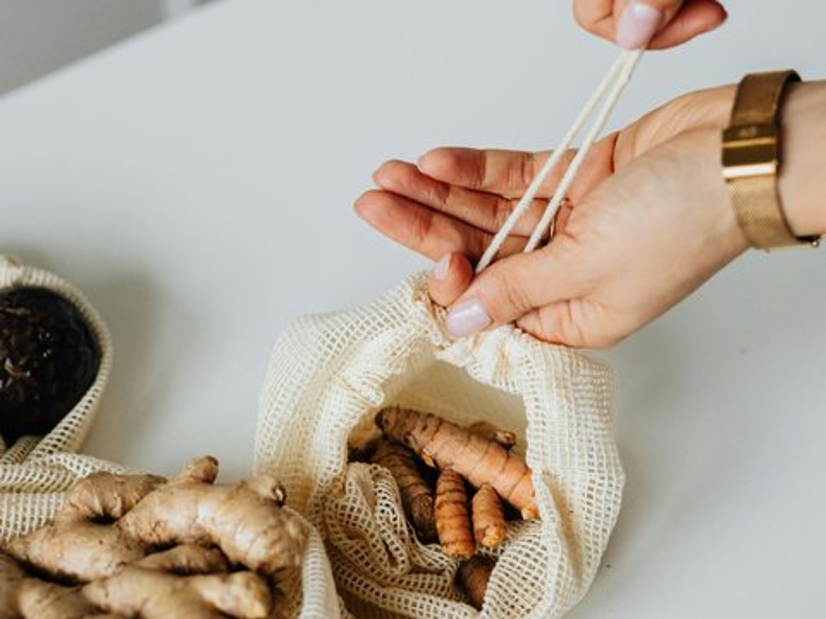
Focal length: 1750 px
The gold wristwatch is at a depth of 61.9 centimetres.
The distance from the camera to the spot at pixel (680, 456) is 68.7 centimetres.
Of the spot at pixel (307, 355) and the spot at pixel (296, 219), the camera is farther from the spot at pixel (296, 219).
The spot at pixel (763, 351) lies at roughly 71.5 centimetres from the camera.
